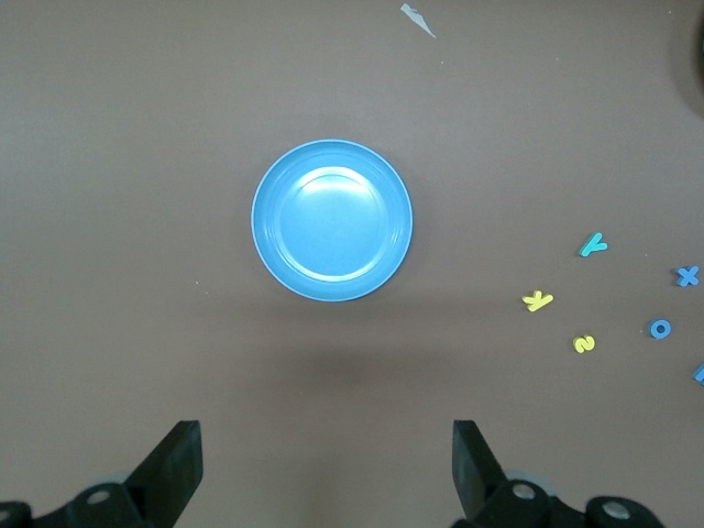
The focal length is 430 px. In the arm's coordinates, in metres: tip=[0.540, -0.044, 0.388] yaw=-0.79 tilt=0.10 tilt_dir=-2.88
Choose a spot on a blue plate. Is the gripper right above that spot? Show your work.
Blue plate: at (331, 208)
Going straight down, the gripper lands at: (361, 266)
Offset right in the image: about -0.036 m
Offset up in the image: about 0.073 m
Image right, in the arm's axes = (cos(yaw), sin(yaw)) = (cos(-0.79), sin(-0.79)) = (0.704, -0.710)
Image up, in the arm's axes = (-sin(yaw), cos(yaw)) = (0.710, 0.704)
Move = offset right * image right + offset up * image up = -0.036 * (0.704, -0.710) + 0.073 * (0.710, 0.704) = (0.026, 0.077) m
Goal = tip + move = (0.540, -0.044) + (0.026, 0.077) = (0.566, 0.033) m
Distance to move = sqrt(0.026^2 + 0.077^2) = 0.081 m
Lined up (within 0.02 m)? 0.081 >= 0.02, so no
